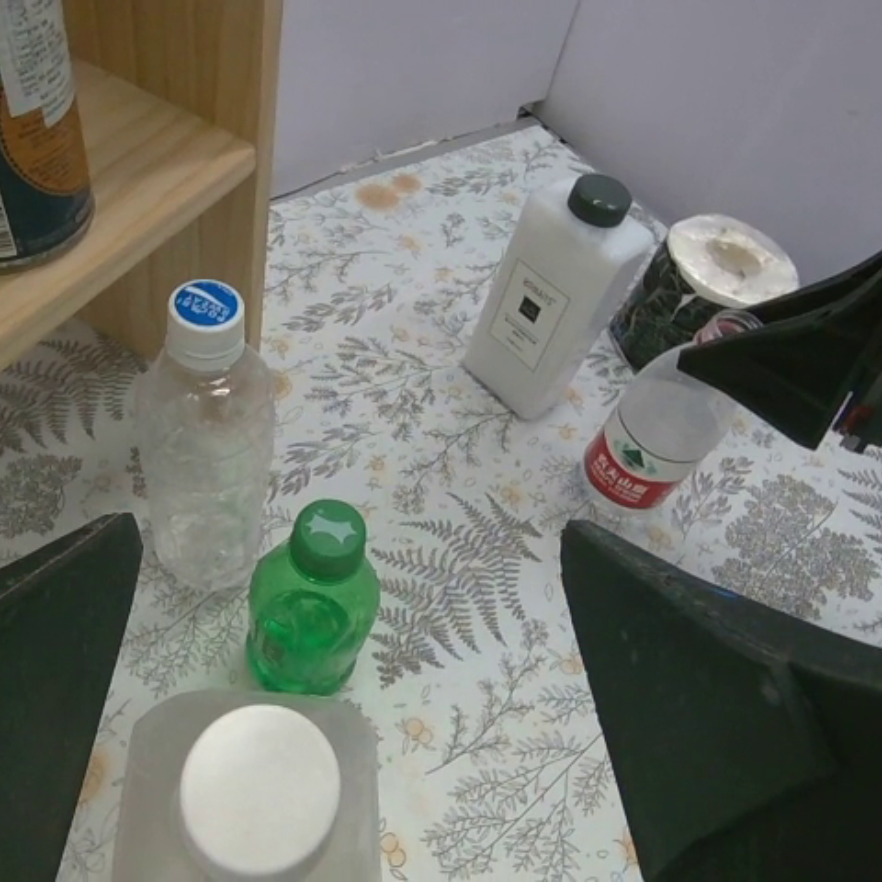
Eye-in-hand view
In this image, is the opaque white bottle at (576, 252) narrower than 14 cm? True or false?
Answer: True.
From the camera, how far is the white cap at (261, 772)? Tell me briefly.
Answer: Depth: 17.2 cm.
